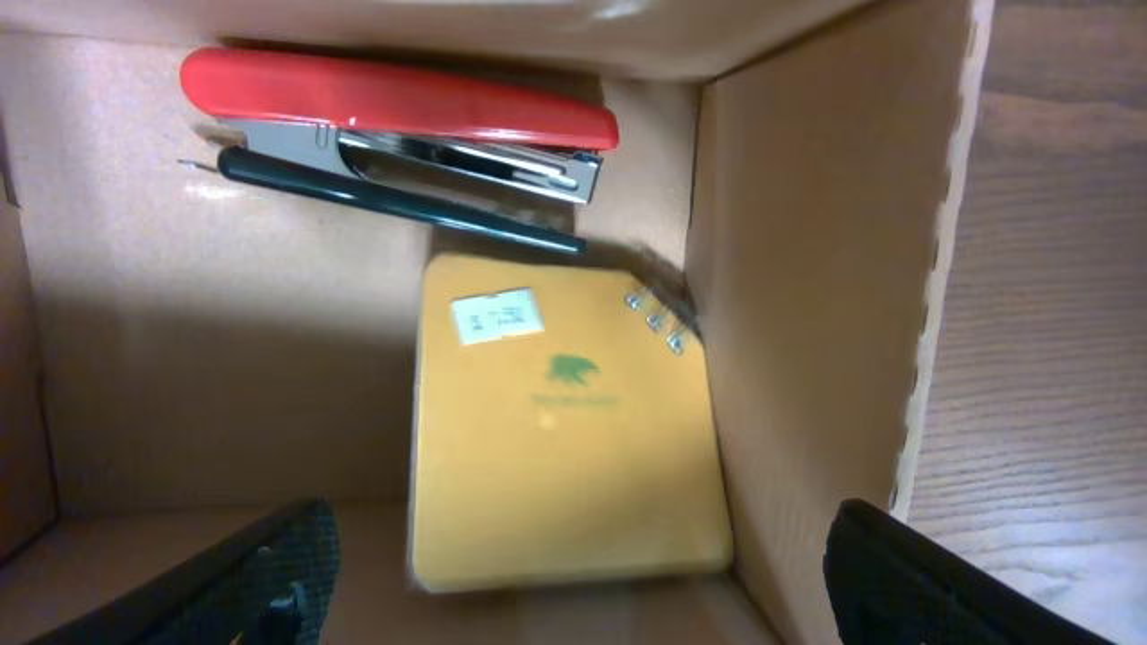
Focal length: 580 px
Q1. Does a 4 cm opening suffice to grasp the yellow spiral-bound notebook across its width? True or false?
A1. false

